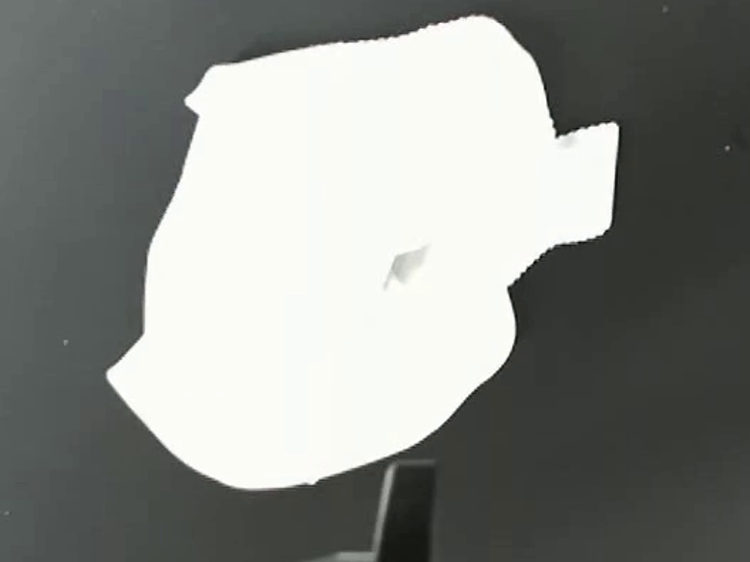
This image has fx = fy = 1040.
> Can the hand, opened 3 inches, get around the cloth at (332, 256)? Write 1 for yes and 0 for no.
0
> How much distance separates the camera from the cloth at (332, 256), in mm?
That's 353 millimeters.
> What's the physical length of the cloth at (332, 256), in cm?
I'd guess 18.8 centimeters.
